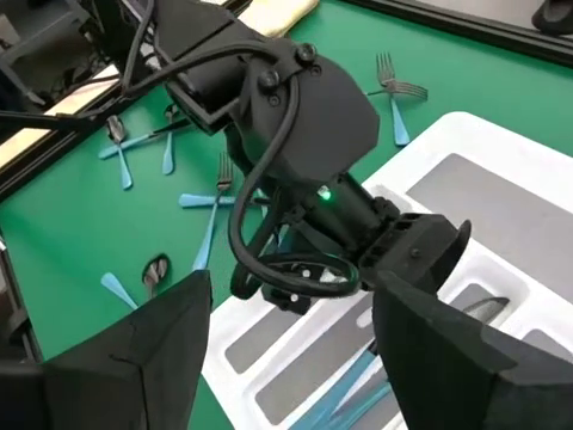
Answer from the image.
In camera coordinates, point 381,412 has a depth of 33.9 cm.
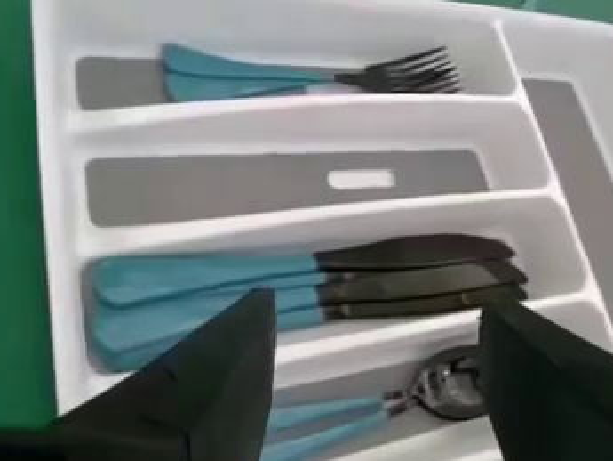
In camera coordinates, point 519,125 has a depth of 33.7 cm.
